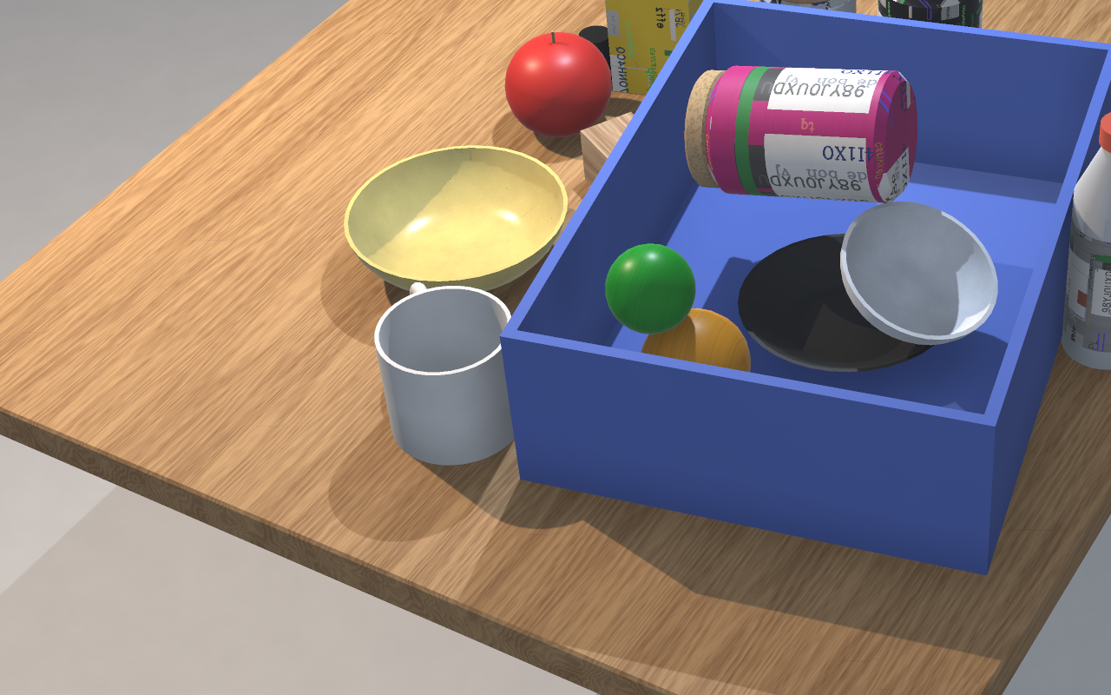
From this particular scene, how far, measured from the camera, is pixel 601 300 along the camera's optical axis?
4.657 feet

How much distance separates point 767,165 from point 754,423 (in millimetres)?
217

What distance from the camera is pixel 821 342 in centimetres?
141.8

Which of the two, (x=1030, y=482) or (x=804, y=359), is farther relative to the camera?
(x=804, y=359)

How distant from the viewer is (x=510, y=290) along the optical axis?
4.929 ft

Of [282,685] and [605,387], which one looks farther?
[282,685]

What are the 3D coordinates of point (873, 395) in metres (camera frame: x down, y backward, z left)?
(0.027, -1.206, -0.181)

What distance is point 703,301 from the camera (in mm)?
1469

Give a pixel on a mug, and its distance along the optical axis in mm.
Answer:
[447,400], 1334 mm

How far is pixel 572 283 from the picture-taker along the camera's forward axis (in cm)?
136.0

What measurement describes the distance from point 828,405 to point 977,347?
231 mm

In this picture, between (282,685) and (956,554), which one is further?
(282,685)

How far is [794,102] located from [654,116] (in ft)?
0.406

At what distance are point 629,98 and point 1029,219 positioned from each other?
343 millimetres

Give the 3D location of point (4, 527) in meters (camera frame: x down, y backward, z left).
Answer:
(0.200, -2.355, 0.613)

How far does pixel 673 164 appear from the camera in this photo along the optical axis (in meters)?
1.519

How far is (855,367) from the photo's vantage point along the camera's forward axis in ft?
4.529

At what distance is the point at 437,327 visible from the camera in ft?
4.609
